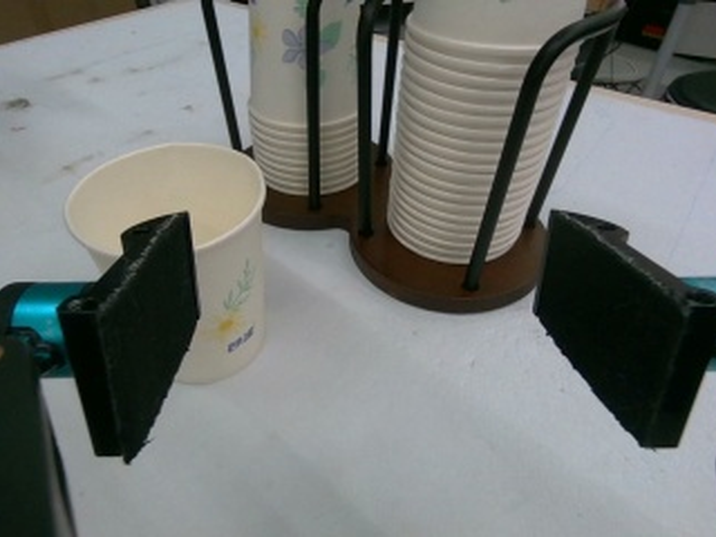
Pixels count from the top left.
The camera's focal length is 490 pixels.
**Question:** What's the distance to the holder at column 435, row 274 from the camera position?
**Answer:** about 0.242 m

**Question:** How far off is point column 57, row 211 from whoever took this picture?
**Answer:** about 0.294 m

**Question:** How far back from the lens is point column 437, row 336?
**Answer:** about 0.227 m

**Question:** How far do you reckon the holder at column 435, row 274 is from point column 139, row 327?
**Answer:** about 0.181 m

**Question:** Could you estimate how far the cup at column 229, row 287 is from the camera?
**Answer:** about 0.175 m

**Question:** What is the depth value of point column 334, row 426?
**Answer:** about 0.191 m

